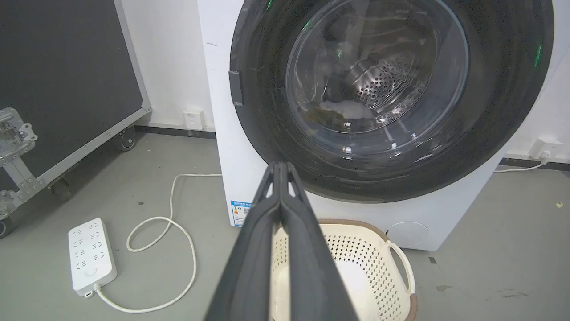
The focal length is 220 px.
<question>Taking the camera as the origin, where is the white power strip? Express it as x, y, z in inches along x right, y down, z forward.</question>
<answer>[-19.6, 12.0, 21.9]</answer>
